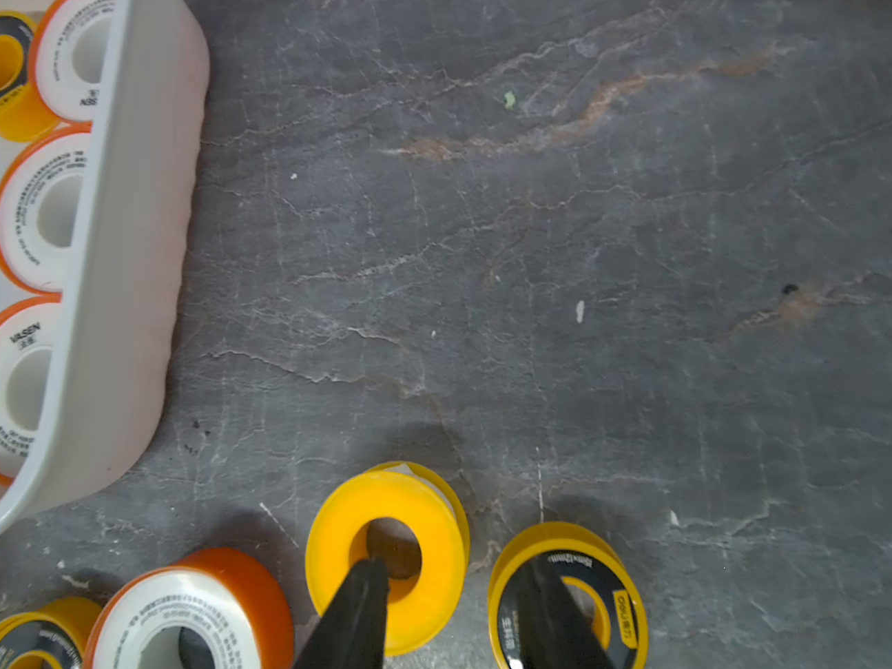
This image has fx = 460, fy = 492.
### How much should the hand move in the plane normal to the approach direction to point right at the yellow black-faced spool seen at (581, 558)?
Right by 4.6 cm, down by 5.7 cm.

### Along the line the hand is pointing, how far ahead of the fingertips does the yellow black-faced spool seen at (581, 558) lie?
4.9 cm.

